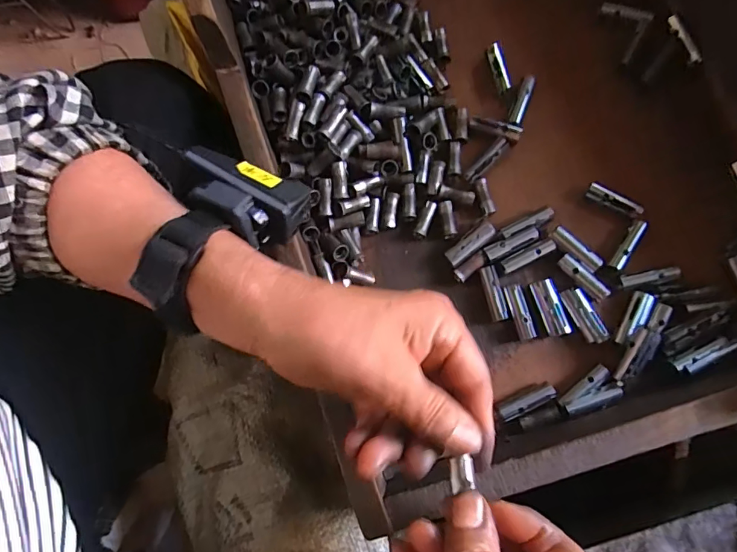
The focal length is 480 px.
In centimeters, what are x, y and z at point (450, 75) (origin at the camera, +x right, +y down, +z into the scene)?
(6.1, -15.1, 35.7)

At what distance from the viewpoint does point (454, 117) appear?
1.114ft

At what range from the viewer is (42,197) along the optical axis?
0.243 meters

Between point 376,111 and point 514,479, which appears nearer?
point 514,479

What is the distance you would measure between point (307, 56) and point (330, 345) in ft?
0.730

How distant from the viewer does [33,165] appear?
9.58 inches

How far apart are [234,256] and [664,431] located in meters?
0.239

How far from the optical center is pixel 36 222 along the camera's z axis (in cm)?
24.5

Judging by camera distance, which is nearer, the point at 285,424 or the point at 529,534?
the point at 529,534

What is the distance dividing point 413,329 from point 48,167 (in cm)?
20.3

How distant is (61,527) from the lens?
0.291 metres

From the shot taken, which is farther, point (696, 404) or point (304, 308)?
point (696, 404)

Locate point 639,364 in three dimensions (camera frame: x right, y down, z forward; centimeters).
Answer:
(16.5, 5.4, 29.0)

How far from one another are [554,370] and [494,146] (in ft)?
0.517

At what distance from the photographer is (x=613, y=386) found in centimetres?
29.7

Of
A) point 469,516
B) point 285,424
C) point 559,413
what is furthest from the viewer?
point 285,424

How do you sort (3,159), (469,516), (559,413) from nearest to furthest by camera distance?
(469,516)
(3,159)
(559,413)

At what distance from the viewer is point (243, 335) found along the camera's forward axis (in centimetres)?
23.2

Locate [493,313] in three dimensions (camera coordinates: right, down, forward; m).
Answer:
(0.082, 0.025, 0.315)

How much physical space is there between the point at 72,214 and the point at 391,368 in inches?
7.09

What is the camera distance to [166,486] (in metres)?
0.509

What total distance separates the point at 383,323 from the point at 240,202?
0.098 m

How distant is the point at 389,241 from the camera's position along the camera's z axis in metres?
0.338
